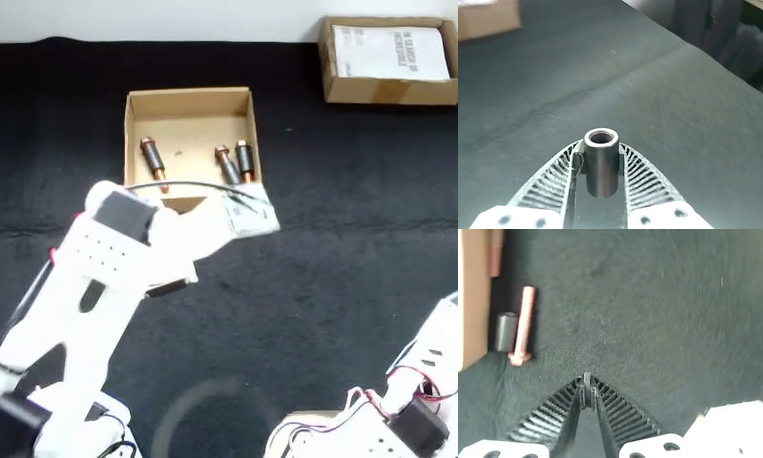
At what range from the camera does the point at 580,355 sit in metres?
0.23

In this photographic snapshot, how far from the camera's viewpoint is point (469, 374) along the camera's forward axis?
0.24m

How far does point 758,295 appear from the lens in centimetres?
19.7

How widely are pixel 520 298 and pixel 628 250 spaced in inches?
4.08

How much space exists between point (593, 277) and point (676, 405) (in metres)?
0.16

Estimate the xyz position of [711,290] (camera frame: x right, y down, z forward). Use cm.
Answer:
(8.7, -4.6, 19.6)

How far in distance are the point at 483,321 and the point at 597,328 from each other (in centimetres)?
10.3

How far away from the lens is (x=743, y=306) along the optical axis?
20.1cm

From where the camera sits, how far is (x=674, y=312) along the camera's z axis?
205mm

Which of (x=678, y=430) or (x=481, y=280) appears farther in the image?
(x=678, y=430)

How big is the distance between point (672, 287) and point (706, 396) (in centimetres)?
12.2

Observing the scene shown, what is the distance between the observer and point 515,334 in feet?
0.69

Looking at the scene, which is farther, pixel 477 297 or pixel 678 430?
pixel 678 430

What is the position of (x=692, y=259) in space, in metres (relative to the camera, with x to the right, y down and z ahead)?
(0.067, -0.069, 0.186)

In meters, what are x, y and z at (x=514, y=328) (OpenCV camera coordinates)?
(-0.087, -0.014, 0.203)

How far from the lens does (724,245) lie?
181mm

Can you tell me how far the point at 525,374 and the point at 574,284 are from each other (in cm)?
10.8

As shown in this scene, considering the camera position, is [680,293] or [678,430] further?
[678,430]

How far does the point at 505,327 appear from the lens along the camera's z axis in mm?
200

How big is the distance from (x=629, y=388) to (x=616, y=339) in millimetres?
58

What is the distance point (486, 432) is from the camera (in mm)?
266
